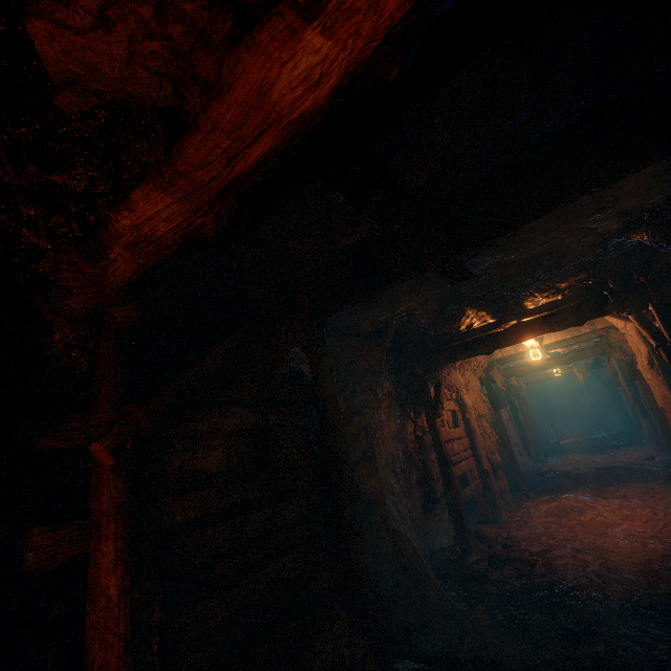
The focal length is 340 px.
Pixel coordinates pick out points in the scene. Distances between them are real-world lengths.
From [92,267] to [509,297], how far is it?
6355 mm

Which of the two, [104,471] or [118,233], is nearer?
[118,233]

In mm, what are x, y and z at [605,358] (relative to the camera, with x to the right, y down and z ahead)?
(11303, 944, 14047)

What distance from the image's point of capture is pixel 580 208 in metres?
3.87

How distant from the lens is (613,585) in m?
4.54

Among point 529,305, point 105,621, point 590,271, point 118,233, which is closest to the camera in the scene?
point 118,233

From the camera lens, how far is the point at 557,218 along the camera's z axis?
13.2ft

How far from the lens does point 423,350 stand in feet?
24.5

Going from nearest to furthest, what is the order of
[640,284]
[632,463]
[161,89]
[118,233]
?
[118,233], [161,89], [640,284], [632,463]

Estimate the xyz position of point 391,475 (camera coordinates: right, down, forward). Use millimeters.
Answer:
(972, 2425, 5812)

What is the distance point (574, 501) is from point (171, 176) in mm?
10648

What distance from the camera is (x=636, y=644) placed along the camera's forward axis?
11.3 ft

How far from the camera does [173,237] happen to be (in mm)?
1752

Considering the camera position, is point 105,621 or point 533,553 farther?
point 533,553

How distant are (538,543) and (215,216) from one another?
25.6 feet

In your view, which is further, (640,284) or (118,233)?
(640,284)

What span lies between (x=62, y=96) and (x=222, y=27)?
1186mm

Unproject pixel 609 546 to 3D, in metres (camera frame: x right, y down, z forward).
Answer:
(4.71, 3.63, 5.77)

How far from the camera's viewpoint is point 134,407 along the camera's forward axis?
239 cm

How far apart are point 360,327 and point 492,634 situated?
4.47m

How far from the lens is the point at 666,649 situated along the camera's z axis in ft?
10.9

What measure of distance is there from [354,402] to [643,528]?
6.11 meters

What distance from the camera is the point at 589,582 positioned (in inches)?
185
